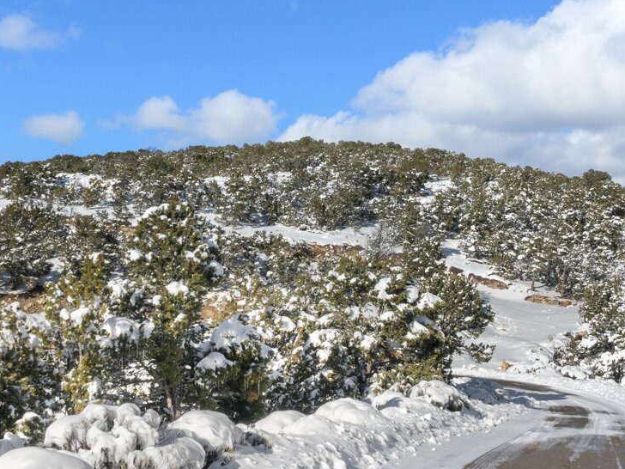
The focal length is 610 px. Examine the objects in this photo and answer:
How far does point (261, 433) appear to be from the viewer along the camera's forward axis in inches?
459

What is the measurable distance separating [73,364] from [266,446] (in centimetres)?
737

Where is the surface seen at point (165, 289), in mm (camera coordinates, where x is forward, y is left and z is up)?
(17372, 4049, -1528)

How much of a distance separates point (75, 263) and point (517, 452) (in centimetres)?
6295

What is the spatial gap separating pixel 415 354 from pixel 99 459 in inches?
700

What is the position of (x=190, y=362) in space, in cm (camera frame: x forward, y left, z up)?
(1798, 346, -366)

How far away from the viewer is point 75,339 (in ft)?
52.0

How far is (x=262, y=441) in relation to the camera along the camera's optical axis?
1118cm

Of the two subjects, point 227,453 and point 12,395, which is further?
point 12,395

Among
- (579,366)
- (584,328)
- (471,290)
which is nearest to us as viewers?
(471,290)

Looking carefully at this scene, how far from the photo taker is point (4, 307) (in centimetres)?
1541

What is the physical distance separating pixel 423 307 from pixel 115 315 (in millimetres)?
12524

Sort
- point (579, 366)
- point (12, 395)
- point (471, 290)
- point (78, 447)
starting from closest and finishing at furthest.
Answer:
point (78, 447)
point (12, 395)
point (471, 290)
point (579, 366)

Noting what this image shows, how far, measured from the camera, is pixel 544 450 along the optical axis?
15116mm

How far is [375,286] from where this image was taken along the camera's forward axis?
24.5 meters

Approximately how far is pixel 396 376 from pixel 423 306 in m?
3.23

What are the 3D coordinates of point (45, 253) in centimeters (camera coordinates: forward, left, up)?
(7431, 3120, -221)

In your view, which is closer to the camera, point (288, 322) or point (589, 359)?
point (288, 322)

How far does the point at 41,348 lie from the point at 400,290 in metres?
13.3

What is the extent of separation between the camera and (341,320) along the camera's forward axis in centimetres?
2385

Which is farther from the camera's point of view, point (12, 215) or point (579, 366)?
point (12, 215)

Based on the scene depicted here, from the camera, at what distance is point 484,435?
17.9 meters

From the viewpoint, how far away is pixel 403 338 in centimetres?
2388
